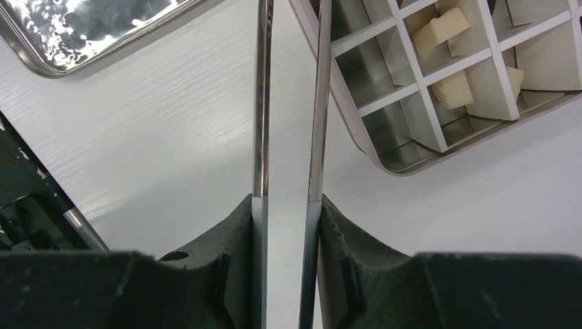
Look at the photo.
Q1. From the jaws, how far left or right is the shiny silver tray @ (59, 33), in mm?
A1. left 163 mm

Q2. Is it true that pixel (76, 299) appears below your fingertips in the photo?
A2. yes

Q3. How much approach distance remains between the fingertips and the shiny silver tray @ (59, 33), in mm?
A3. 125 mm

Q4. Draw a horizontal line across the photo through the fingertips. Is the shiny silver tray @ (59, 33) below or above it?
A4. above

